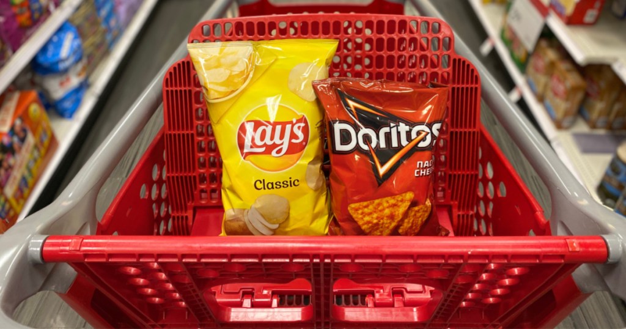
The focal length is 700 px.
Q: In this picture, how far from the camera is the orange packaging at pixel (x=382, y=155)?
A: 40.7 inches
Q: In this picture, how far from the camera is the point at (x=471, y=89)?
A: 44.6 inches
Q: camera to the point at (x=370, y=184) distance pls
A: 41.0 inches
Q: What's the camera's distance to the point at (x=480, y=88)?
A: 44.1 inches
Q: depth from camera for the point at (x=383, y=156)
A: 40.8 inches
